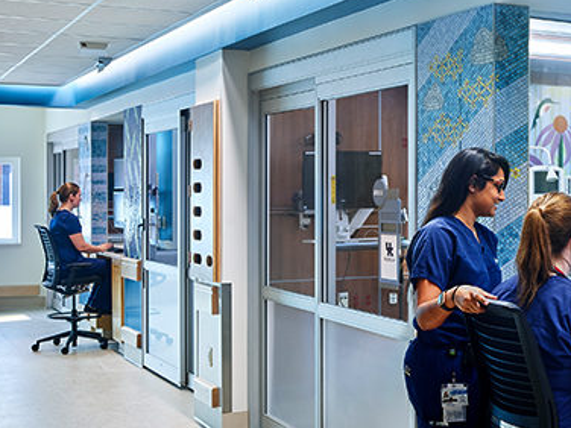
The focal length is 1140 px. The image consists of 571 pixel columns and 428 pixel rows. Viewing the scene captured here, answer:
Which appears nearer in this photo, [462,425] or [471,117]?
[462,425]

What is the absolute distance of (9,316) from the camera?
12.8 m

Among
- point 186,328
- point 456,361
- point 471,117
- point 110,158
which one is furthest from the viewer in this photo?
point 110,158

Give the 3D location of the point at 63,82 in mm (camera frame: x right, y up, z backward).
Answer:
(-2007, 1206, -11447)

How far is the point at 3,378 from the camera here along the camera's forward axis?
871cm

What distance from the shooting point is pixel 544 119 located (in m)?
4.35

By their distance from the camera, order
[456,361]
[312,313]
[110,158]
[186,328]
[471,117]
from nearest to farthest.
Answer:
[456,361] → [471,117] → [312,313] → [186,328] → [110,158]

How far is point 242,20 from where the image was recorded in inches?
248

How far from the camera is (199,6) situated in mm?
6703

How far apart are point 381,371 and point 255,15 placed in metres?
2.12

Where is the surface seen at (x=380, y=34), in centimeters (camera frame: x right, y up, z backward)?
(41, 76, -492)

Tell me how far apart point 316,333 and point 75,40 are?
3.53 m

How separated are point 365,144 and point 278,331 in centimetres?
156

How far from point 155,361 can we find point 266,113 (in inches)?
118

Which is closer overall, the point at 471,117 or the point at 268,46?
the point at 471,117

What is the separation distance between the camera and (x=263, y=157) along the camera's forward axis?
255 inches

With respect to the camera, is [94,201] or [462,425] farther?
[94,201]

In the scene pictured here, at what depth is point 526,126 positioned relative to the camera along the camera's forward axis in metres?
4.06

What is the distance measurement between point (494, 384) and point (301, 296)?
2.89m

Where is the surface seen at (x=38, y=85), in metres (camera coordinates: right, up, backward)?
(-2.28, 1.20, -11.74)

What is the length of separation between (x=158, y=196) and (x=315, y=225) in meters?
3.18

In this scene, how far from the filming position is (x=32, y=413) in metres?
7.35

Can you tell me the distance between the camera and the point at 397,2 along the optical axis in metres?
4.72
